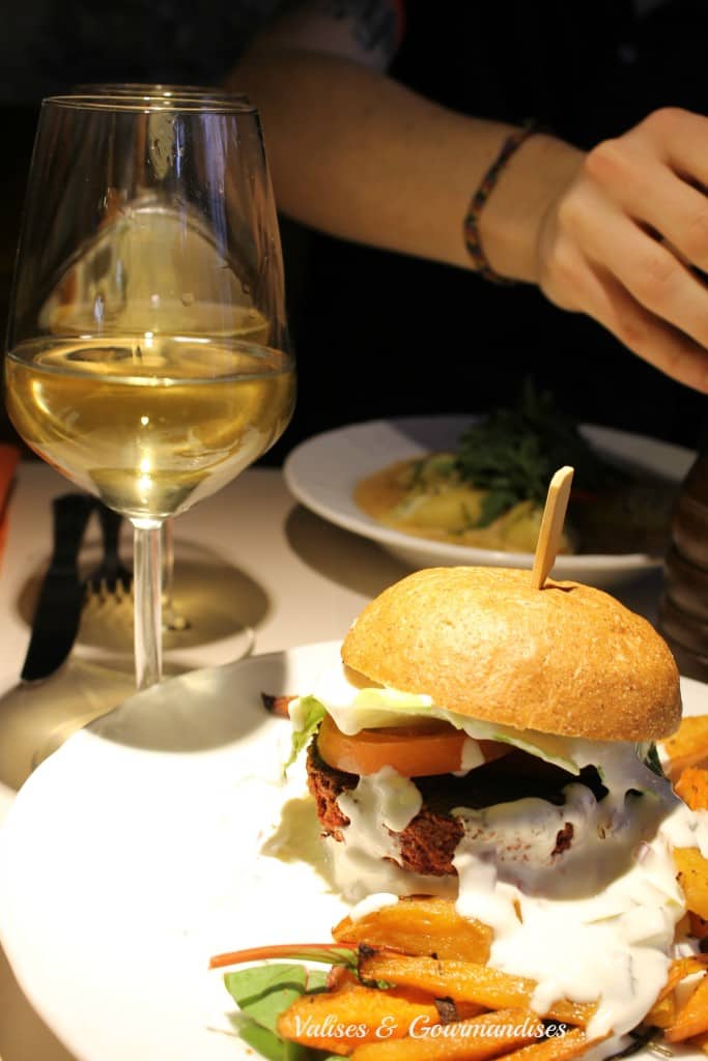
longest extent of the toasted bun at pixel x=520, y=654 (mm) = 106
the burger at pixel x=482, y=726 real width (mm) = 105
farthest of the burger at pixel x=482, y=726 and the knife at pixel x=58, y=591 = knife
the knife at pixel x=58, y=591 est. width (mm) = 19
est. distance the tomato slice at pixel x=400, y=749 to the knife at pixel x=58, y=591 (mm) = 264
